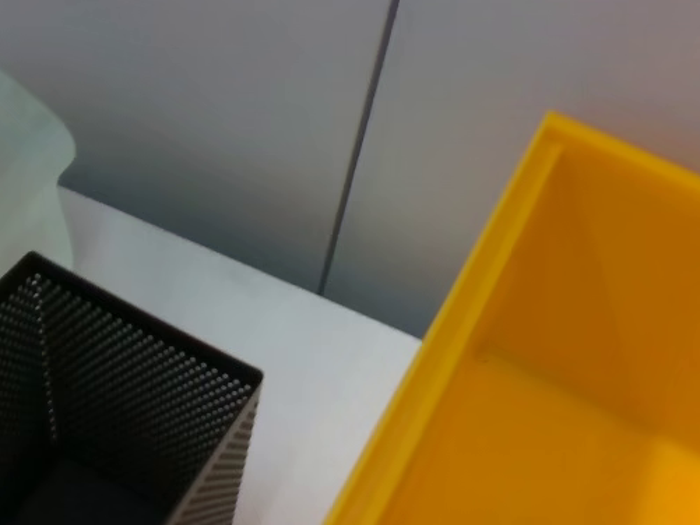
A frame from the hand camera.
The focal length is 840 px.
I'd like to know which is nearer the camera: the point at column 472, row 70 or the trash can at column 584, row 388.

The point at column 472, row 70.

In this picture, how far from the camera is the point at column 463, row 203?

34.6 cm.

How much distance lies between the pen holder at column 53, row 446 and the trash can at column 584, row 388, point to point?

20.4 cm.

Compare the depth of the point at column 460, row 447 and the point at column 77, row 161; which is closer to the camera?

The point at column 460, row 447.

